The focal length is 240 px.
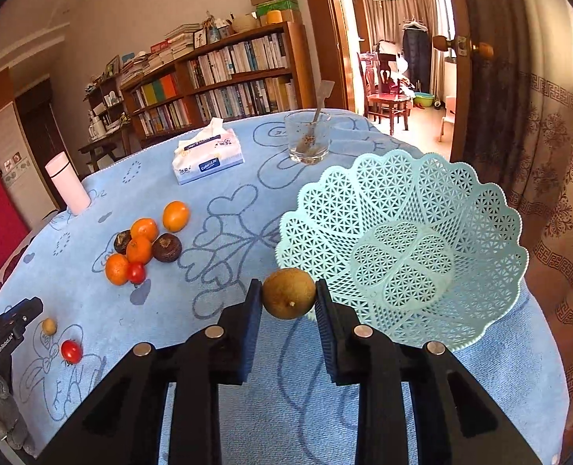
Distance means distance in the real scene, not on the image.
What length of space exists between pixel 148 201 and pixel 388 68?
119.77 inches

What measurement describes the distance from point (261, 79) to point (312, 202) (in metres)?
1.244

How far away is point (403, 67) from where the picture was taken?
2089 millimetres

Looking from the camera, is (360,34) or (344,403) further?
(360,34)

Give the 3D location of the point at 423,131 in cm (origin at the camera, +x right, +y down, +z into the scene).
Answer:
(163.8, -120.2, 235.8)

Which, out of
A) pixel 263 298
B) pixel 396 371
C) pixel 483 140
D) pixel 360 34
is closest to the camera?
pixel 396 371

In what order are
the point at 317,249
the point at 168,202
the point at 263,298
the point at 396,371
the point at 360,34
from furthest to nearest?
the point at 360,34 → the point at 168,202 → the point at 317,249 → the point at 263,298 → the point at 396,371

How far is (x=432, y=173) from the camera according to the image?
8.64 inches

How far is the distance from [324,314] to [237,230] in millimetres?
208

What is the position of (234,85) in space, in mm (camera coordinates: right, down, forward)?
(-314, -886, 1229)

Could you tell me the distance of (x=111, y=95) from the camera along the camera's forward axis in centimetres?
168.8

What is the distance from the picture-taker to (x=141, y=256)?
10.17 inches

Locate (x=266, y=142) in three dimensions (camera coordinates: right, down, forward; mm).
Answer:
(-40, -182, 464)

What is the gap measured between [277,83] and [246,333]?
4.345 feet

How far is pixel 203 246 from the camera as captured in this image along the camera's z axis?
0.278m

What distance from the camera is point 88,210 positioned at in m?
0.418

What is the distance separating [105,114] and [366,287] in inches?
115.96

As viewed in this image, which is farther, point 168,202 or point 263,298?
point 168,202

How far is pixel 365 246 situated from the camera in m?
0.231

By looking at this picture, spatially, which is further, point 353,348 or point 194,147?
point 194,147

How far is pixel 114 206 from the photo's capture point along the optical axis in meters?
0.398

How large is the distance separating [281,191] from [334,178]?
0.323 ft

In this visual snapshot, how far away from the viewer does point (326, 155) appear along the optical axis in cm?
37.5
